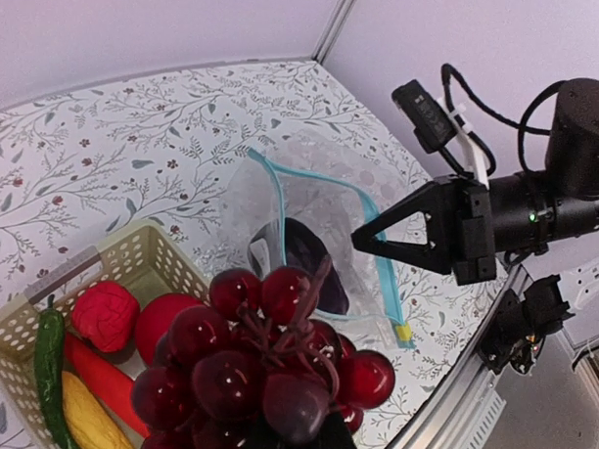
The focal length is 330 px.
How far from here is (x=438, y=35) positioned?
1.979 feet

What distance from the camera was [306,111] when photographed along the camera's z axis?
2.130ft

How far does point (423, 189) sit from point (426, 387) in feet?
1.023

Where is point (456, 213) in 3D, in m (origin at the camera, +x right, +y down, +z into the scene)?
(0.109, -0.007, 0.214)

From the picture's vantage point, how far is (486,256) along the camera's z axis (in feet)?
0.630

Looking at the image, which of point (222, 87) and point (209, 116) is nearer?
point (209, 116)

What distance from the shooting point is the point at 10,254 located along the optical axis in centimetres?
28.9

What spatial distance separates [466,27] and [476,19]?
0.030 metres

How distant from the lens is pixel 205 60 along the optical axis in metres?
0.636

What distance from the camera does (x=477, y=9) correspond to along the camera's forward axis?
1.694 feet

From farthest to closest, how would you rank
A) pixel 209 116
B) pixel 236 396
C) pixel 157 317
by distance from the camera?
1. pixel 209 116
2. pixel 157 317
3. pixel 236 396

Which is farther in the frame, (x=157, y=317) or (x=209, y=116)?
(x=209, y=116)

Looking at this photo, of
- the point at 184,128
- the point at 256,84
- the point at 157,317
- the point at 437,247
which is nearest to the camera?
the point at 437,247

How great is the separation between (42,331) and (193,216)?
9.44 inches

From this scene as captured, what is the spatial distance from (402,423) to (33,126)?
67.6cm

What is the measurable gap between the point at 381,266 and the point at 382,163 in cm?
42.0

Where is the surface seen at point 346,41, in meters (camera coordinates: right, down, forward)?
(0.125, -0.480, 0.781)

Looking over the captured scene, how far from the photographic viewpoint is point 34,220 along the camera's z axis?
32.4 centimetres

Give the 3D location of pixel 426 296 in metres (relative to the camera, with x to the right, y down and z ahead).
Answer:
(0.199, 0.114, 0.490)

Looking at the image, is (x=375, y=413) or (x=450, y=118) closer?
(x=450, y=118)

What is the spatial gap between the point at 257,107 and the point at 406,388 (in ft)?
1.742

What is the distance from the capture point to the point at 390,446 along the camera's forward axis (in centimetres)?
33.6

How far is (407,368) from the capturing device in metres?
0.407
